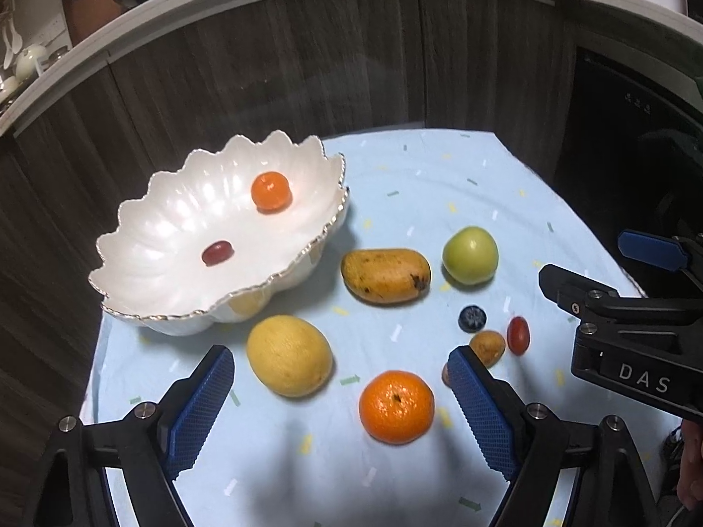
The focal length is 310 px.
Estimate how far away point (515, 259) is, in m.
0.250
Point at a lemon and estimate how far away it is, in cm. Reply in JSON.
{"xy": [289, 355], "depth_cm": 17.8}
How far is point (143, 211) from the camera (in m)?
0.322
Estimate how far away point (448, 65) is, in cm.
48.7
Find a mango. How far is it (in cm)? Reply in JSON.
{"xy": [383, 276], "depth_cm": 22.9}
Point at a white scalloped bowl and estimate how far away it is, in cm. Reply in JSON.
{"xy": [154, 279], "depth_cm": 29.1}
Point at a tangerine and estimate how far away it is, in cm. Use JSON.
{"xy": [397, 405], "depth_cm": 15.9}
